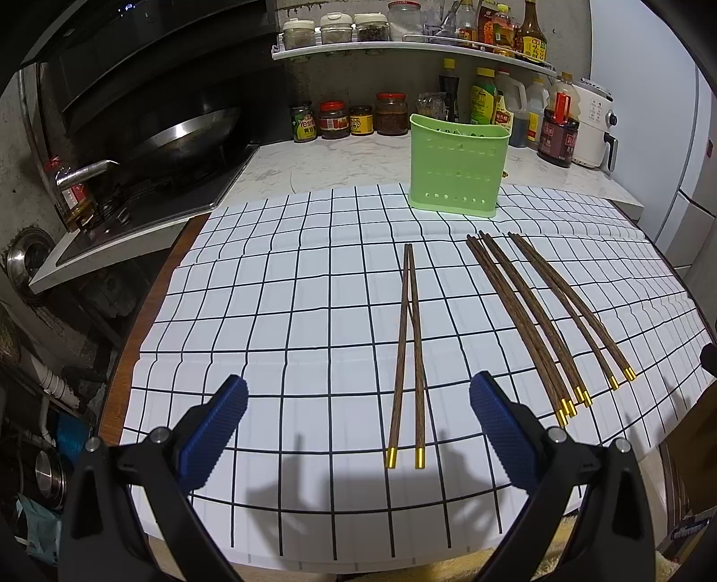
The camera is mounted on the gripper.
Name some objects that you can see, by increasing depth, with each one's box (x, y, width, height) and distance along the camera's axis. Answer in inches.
- brown wooden chopstick: [385, 244, 25, 224], 6.9 in
- brown wooden chopstick: [466, 235, 101, 192], 8.1 in
- brown wooden chopstick: [406, 244, 19, 225], 8.7 in
- green plastic basket: [409, 114, 101, 104], 13.1 in
- white plastic jug: [495, 69, 34, 78], 21.4 in
- black gas stove: [57, 144, 202, 122], 21.8 in
- green bottle: [471, 68, 26, 56], 22.0 in
- glass jar: [375, 93, 34, 43], 25.4 in
- glass jar: [320, 101, 30, 38], 25.7 in
- glass jar: [349, 106, 25, 30], 26.1 in

